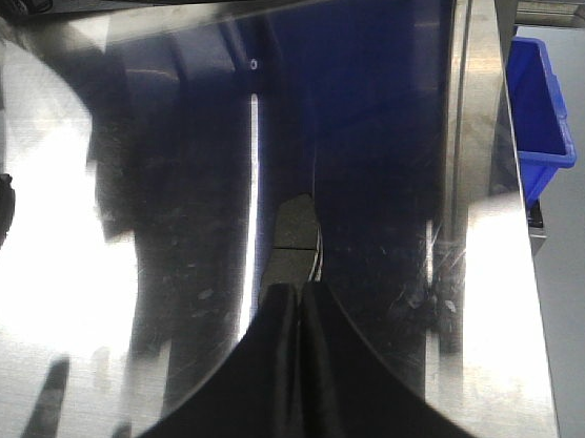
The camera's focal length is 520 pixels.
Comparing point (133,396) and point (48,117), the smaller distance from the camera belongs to point (133,396).
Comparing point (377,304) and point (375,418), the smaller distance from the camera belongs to point (375,418).
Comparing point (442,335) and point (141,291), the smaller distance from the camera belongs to point (442,335).
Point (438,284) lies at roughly 320 millimeters from the camera.
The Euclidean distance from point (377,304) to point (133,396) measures 149 millimeters.
